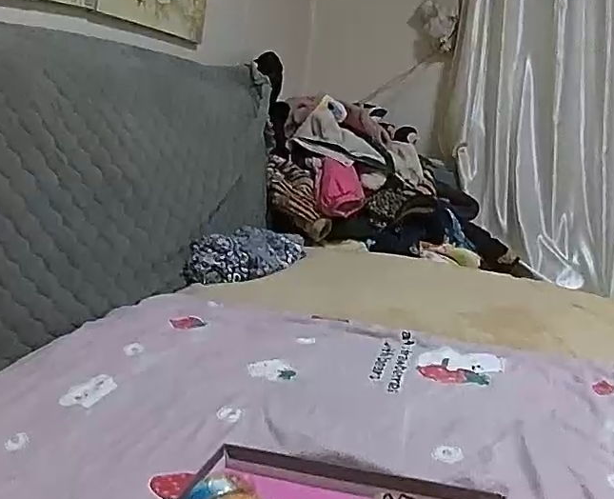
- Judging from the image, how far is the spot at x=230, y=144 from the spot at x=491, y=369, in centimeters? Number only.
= 111.1
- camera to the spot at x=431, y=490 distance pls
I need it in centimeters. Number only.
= 54.1
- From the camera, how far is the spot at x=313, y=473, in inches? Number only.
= 22.7
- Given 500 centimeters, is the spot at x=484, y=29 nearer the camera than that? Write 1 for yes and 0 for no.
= 1
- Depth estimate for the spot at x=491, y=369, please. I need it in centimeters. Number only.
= 91.3
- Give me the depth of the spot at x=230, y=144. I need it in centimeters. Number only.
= 174.2
